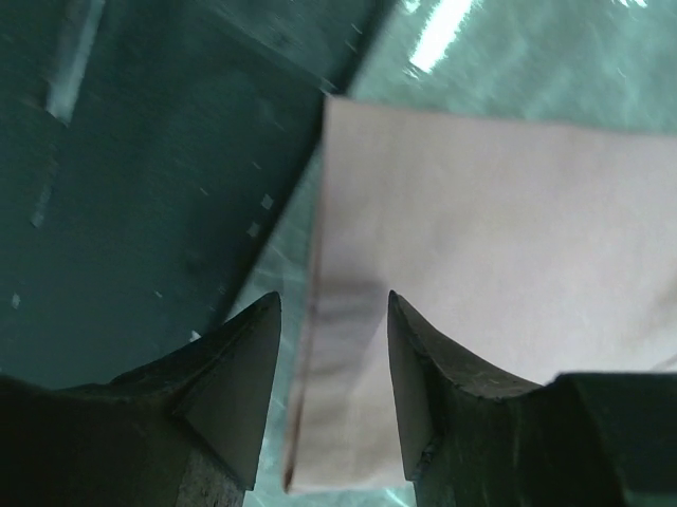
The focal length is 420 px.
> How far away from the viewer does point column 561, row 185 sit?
Around 5.6 in.
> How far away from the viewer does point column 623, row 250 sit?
Around 6.2 in.
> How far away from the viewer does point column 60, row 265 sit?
Around 5.4 in.
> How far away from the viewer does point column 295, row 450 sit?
Around 7.7 in.
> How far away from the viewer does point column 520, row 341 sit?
Around 6.9 in.
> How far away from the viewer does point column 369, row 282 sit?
Around 6.1 in.
